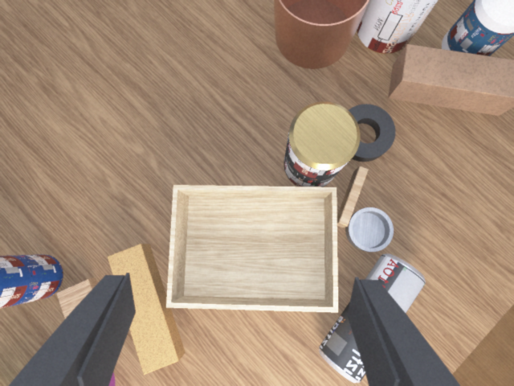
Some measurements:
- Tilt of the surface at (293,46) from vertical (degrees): 2°
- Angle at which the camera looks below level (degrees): 81°
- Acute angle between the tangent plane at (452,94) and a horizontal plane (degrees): 90°
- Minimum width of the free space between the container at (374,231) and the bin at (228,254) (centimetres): 2 centimetres
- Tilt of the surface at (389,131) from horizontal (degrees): 0°
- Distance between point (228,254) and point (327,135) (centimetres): 19 centimetres
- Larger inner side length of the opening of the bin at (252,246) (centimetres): 17 centimetres
